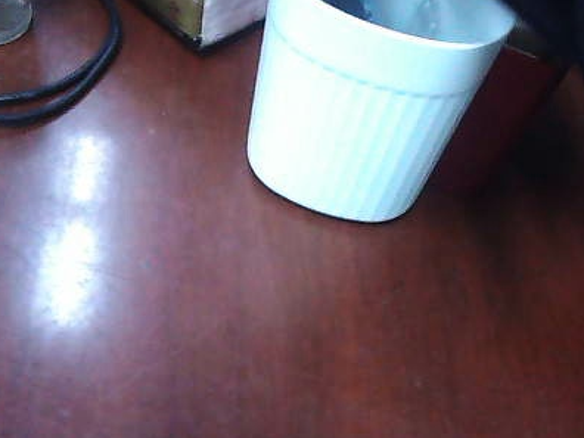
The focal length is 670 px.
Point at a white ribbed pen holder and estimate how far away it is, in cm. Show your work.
Pixel: (362, 114)
Opposite edges: (258, 66), (467, 104)
Size in the image = √((467 - 258)² + (104 - 66)²) = 212 px
Actual size ≈ 8.4 cm
Distance = focal length × actual size / size in the image = 670 × 8.4 / 212 = 26.5 cm
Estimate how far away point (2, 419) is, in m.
0.231
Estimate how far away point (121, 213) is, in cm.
28.6
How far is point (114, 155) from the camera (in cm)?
30.2
